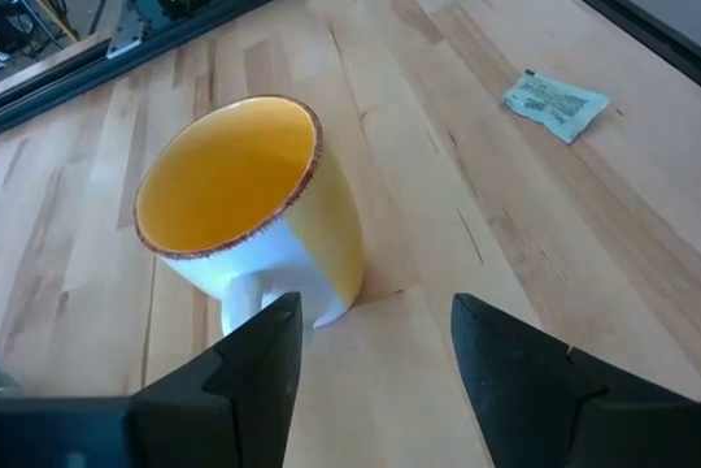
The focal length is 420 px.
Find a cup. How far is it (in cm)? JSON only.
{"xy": [201, 215], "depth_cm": 19.7}
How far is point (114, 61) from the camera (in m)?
0.51
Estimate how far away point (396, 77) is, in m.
0.33
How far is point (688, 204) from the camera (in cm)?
20.2
